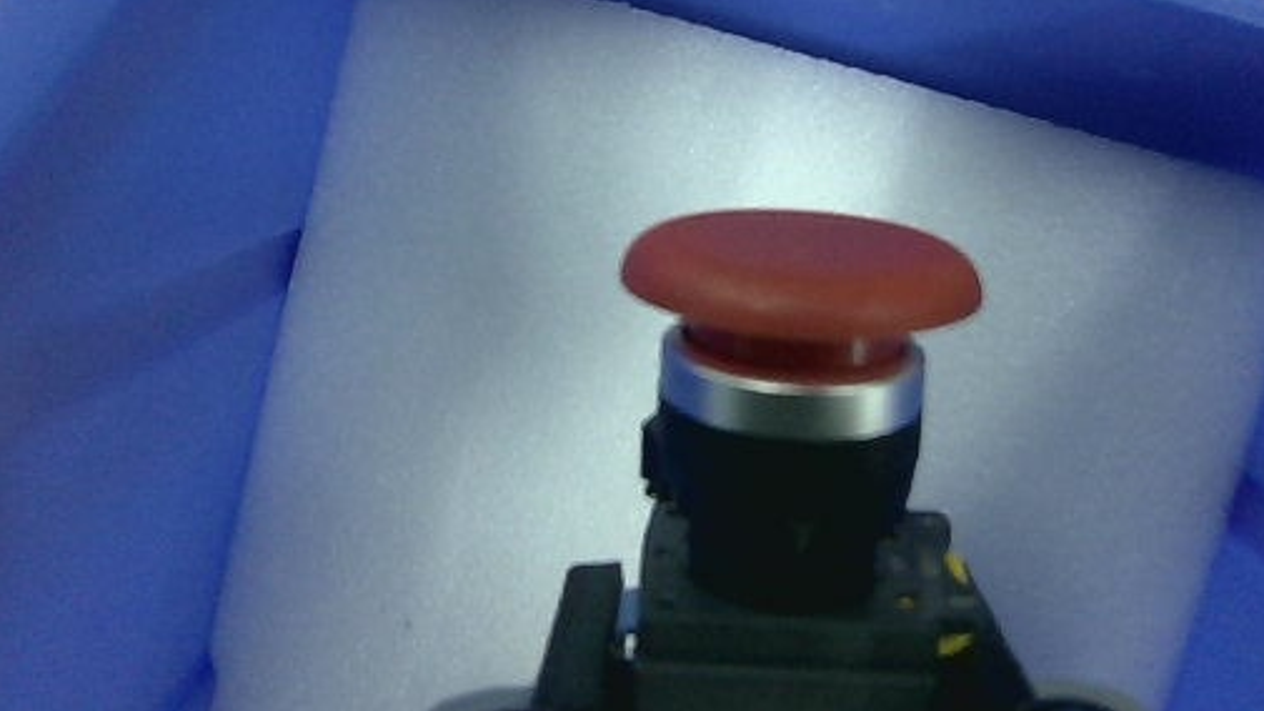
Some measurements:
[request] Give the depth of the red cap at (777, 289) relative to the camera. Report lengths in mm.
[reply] 126 mm
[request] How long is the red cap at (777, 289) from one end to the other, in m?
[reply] 0.04 m
